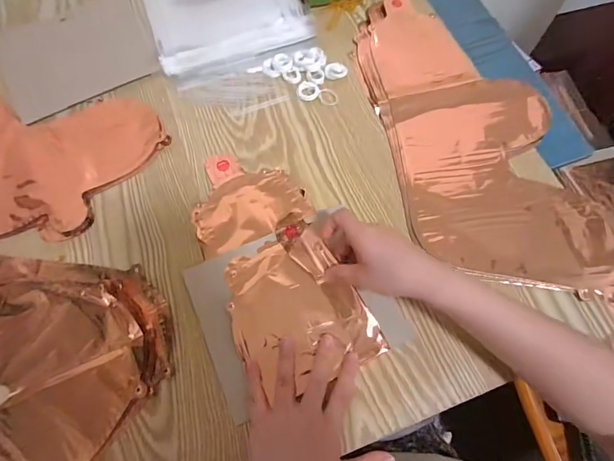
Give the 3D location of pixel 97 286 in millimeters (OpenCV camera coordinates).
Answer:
(-221, 59, 402)

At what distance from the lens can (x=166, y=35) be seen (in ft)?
1.733

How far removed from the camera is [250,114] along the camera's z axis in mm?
488

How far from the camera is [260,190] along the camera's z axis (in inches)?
17.45

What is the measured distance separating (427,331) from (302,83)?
1.112ft

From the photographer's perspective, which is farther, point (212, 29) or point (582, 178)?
point (582, 178)

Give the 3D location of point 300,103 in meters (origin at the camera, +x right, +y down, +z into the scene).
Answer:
(-0.009, -0.165, 0.495)

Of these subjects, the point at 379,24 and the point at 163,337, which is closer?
the point at 163,337

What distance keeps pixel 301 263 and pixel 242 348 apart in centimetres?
10.4

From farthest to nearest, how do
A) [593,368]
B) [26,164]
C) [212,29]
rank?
[212,29] → [26,164] → [593,368]

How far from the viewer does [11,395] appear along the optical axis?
1.204ft

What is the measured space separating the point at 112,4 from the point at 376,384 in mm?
630

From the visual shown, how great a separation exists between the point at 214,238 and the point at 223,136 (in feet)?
0.452

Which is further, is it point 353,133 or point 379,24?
point 379,24

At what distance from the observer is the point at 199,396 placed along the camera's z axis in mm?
368

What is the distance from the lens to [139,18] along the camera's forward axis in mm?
538

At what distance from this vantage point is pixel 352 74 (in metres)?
0.508

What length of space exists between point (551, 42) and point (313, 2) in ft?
5.424

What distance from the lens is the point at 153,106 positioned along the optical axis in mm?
493

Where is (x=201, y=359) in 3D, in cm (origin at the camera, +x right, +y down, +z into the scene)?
(-10.6, 12.9, 38.0)

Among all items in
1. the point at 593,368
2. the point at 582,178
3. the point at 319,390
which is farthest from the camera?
the point at 582,178

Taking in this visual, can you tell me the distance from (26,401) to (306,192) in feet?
1.152

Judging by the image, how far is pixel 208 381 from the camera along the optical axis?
0.372 m
